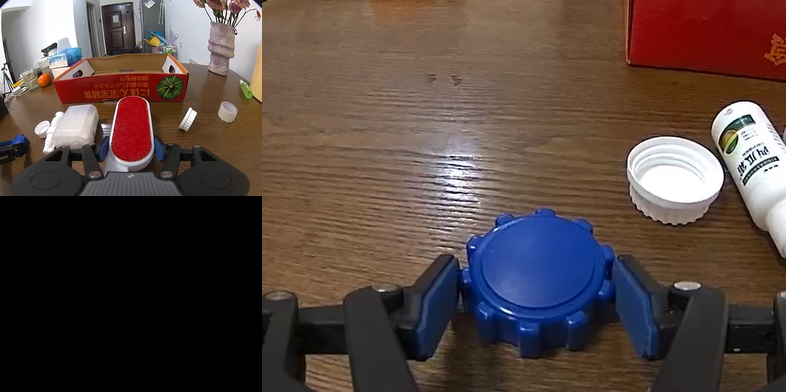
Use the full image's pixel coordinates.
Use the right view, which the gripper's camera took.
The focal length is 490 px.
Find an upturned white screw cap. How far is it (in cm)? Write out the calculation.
Pixel: (674, 177)
Opposite edges: (626, 162), (716, 198)
Size in the image = √((716 − 626)² + (198 − 162)²) = 97 px
Physical size ≈ 4.1 cm
Depth = focal length × physical size ÷ size in the image = 490 × 4.1 ÷ 97 = 20.7 cm
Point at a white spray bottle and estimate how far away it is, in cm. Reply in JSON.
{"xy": [768, 181], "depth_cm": 17.9}
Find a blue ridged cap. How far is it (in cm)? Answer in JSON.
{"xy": [537, 281], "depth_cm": 14.5}
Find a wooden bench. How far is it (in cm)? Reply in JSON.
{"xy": [409, 129], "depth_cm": 24.8}
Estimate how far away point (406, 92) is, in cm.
27.6
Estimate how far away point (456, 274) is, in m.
0.141
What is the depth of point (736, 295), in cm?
16.7
